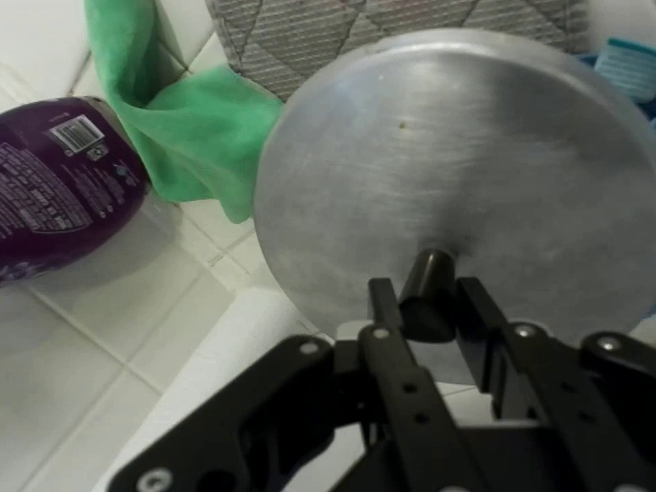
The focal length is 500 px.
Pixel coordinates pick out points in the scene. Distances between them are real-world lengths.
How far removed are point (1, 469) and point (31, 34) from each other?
0.285 meters

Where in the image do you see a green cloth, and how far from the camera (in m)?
[197, 137], 0.291 m

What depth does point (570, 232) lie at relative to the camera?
0.160m

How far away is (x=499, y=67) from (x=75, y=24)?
307 millimetres

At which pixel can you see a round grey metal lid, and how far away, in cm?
[477,157], 15.5 cm

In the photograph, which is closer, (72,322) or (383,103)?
(383,103)

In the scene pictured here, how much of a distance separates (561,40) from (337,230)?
14.1cm

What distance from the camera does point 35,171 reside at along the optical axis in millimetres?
309

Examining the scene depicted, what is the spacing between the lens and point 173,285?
41.3 centimetres

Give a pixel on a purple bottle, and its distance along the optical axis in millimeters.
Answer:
[34,178], 307 millimeters

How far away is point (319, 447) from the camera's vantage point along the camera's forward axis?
0.395 feet

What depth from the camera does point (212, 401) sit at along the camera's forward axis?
0.334 ft

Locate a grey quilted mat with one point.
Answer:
[402,17]

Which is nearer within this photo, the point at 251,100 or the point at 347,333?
the point at 347,333

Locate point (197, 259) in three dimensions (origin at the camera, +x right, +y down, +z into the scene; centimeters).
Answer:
(-11.3, 1.2, 43.5)

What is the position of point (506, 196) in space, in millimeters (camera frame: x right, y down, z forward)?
(57, -16, 159)

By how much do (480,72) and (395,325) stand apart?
0.075m

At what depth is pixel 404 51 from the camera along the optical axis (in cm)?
14.7

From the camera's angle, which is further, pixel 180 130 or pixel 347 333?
pixel 180 130

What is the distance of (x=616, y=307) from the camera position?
0.171m

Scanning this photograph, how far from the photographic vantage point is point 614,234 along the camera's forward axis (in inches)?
6.18
